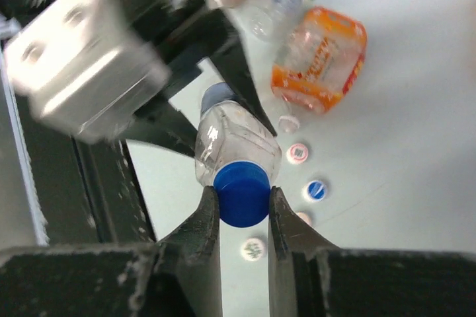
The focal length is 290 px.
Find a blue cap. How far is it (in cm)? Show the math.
Pixel: (240, 184)
Opposite edges: (236, 162), (250, 226)
Apparent size = √((250 - 236)² + (226 - 162)²) = 66 px
Actual size ≈ 3.2 cm
Distance from the camera = focal length · actual size / apparent size = 290 · 3.2 / 66 = 14.1 cm
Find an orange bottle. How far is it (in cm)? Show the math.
Pixel: (320, 56)
Opposite edges: (284, 44), (356, 77)
Apparent size = √((356 - 284)² + (77 - 44)²) = 79 px
Actual size ≈ 11.4 cm
Distance from the camera = focal length · actual size / apparent size = 290 · 11.4 / 79 = 41.8 cm
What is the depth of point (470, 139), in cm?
45.5
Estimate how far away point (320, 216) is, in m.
0.40
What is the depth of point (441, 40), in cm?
50.3
